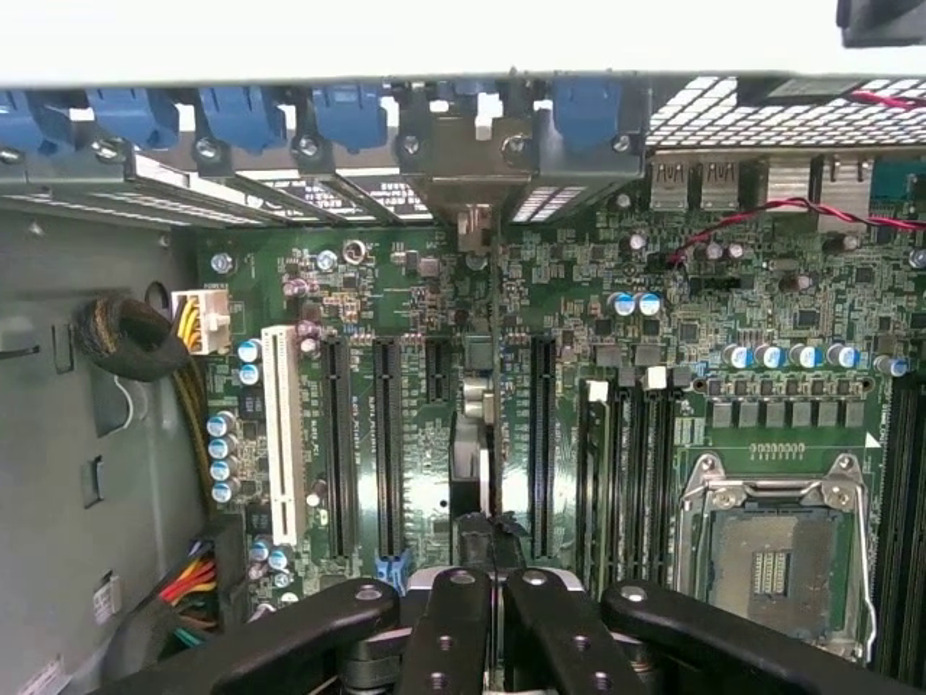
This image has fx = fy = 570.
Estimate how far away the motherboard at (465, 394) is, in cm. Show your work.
Actual size ≈ 27.6 cm
Edge pixels: (206, 371), (890, 434)
Size in pixels = √((890 − 206)² + (434 − 371)²) = 687 px
Depth = focal length × actual size ÷ size in pixels = 570 × 27.6 ÷ 687 = 22.9 cm
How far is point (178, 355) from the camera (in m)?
0.19
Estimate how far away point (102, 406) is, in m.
0.18
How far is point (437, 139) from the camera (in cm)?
11.2
